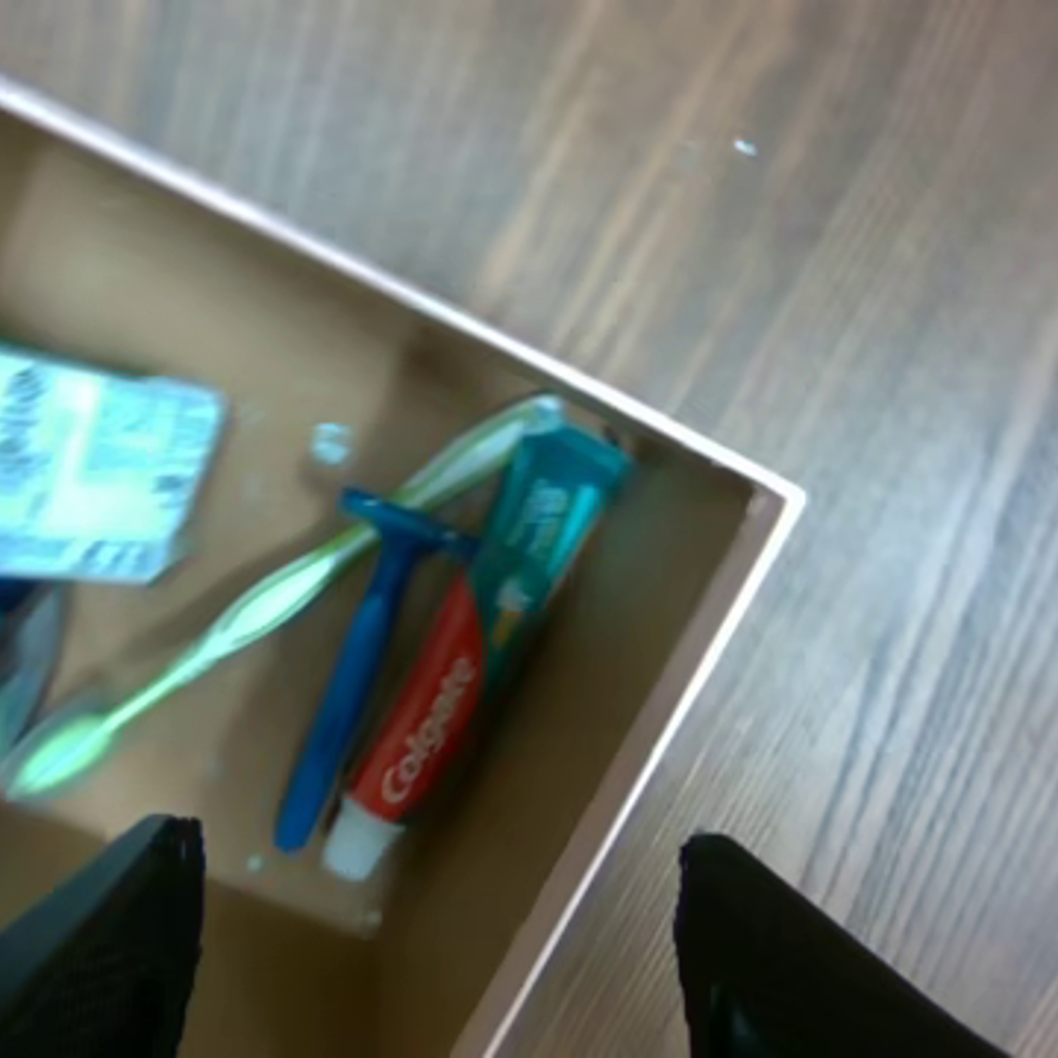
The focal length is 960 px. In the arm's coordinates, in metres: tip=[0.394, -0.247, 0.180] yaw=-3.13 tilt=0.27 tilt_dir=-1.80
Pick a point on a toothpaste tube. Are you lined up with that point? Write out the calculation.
Toothpaste tube: at (568, 468)
Spot straight below the gripper: (389, 529)
Offset right in the image ≈ 0.050 m
Offset up in the image ≈ 0.016 m
Image right, in the arm's axes = (cos(yaw), sin(yaw)) = (cos(-3.13), sin(-3.13)) = (-1.000, -0.012)
Image up, in the arm's axes = (-sin(yaw), cos(yaw)) = (0.012, -1.000)
Move = offset right * image right + offset up * image up = 0.050 * (-1.000, -0.012) + 0.016 * (0.012, -1.000) = (-0.050, -0.017) m
Target = tip + move = (0.394, -0.247) + (-0.050, -0.017) = (0.344, -0.264) m
Distance to move = sqrt((-0.050)^2 + (-0.017)^2) = 0.053 m
Lined up (within 0.02 m)? 0.053 >= 0.02, so no
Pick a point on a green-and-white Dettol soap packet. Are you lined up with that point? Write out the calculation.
Green-and-white Dettol soap packet: at (1, 459)
Spot straight below the gripper: (389, 529)
Offset right in the image ≈ -0.085 m
Offset up in the image ≈ 0.026 m
Image right, in the arm's axes = (cos(yaw), sin(yaw)) = (cos(-3.13), sin(-3.13)) = (-1.000, -0.012)
Image up, in the arm's axes = (-sin(yaw), cos(yaw)) = (0.012, -1.000)
Move = offset right * image right + offset up * image up = -0.085 * (-1.000, -0.012) + 0.026 * (0.012, -1.000) = (0.085, -0.025) m
Target = tip + move = (0.394, -0.247) + (0.085, -0.025) = (0.479, -0.272) m
Distance to move = sqrt(0.085^2 + (-0.025)^2) = 0.089 m
Lined up (within 0.02 m)? 0.089 >= 0.02, so no
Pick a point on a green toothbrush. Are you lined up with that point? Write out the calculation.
Green toothbrush: at (60, 750)
Spot straight below the gripper: (389, 529)
Offset right in the image ≈ -0.092 m
Offset up in the image ≈ -0.061 m
Image right, in the arm's axes = (cos(yaw), sin(yaw)) = (cos(-3.13), sin(-3.13)) = (-1.000, -0.012)
Image up, in the arm's axes = (-sin(yaw), cos(yaw)) = (0.012, -1.000)
Move = offset right * image right + offset up * image up = -0.092 * (-1.000, -0.012) + (-0.061) * (0.012, -1.000) = (0.091, 0.062) m
Target = tip + move = (0.394, -0.247) + (0.091, 0.062) = (0.485, -0.185) m
Distance to move = sqrt(0.091^2 + 0.062^2) = 0.110 m
Lined up (within 0.02 m)? 0.110 >= 0.02, so no
